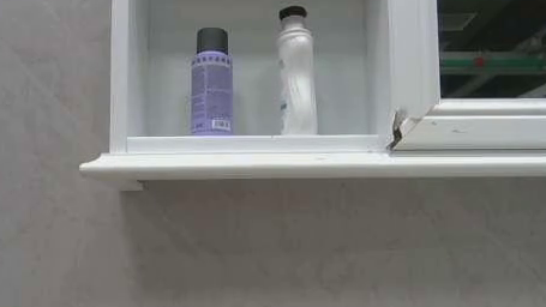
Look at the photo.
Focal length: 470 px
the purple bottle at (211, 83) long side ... 11.6cm
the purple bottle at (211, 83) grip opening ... 4.3cm
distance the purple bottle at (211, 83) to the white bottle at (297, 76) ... 9.0cm
